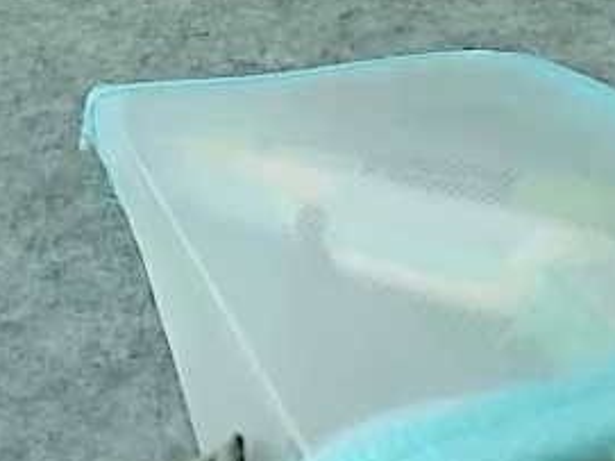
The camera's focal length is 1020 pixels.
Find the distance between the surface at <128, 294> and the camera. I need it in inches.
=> 9.4 in.
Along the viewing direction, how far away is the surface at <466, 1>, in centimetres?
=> 29.2 cm.
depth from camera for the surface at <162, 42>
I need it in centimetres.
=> 28.7 cm.
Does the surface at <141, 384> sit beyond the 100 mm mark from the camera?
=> Yes.
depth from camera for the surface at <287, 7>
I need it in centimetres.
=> 29.2 cm.
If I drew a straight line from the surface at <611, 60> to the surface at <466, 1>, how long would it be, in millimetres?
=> 44 mm.
